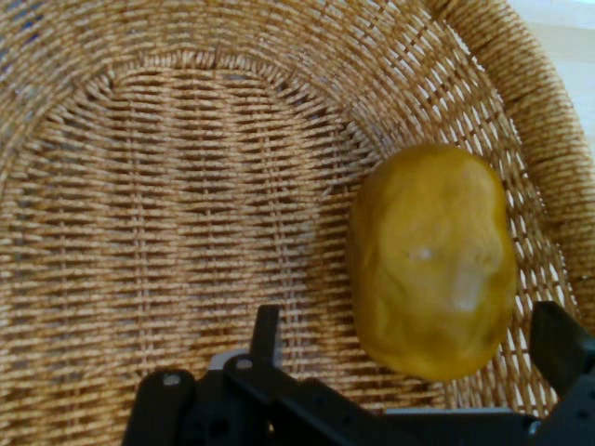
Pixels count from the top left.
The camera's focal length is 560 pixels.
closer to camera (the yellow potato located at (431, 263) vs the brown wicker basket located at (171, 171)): the yellow potato
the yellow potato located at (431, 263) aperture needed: 5.9 cm
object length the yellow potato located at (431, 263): 8.9 cm
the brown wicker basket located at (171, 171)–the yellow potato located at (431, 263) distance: 11.8 cm
